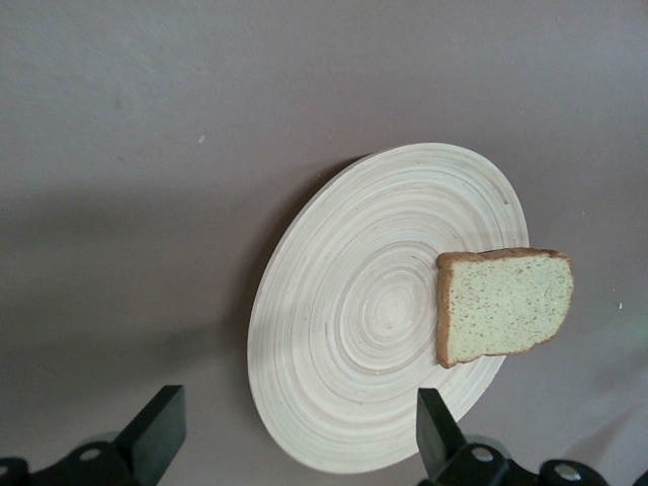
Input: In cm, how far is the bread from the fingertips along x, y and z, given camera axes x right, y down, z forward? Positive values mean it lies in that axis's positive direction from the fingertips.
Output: (18.2, -1.2, 21.4)
